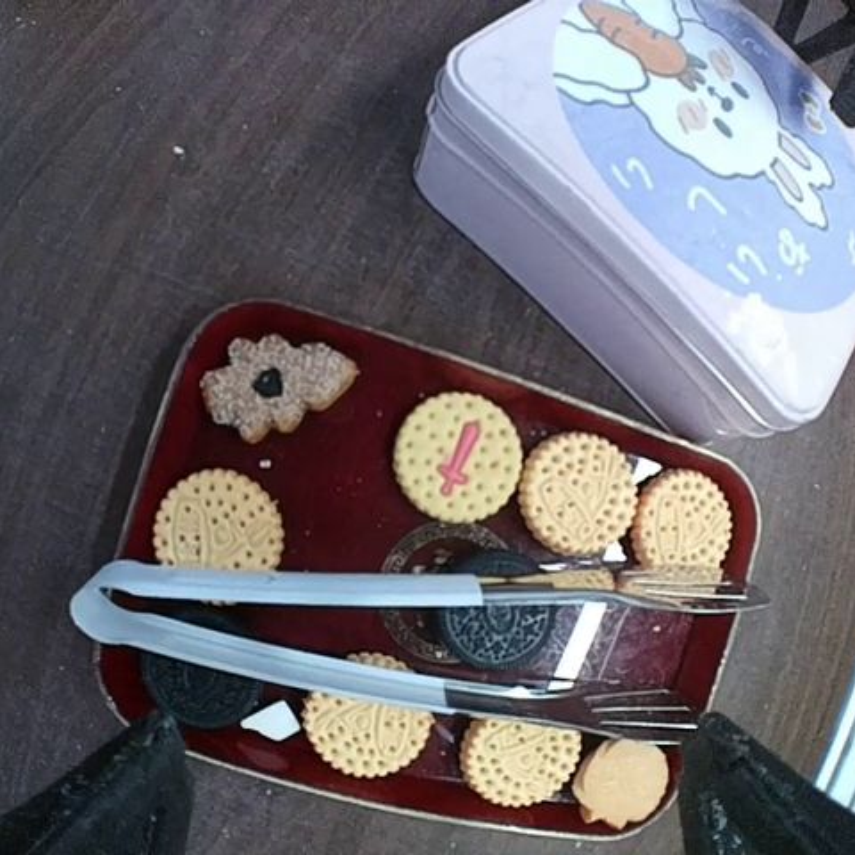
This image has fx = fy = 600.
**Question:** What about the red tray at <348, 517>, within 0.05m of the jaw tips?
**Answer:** no

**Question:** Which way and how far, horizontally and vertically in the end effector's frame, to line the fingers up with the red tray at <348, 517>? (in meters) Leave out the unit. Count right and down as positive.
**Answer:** (-0.032, 0.027)

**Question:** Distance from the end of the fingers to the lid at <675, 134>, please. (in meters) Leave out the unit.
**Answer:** 0.207

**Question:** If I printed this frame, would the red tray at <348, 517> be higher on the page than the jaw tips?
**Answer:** yes

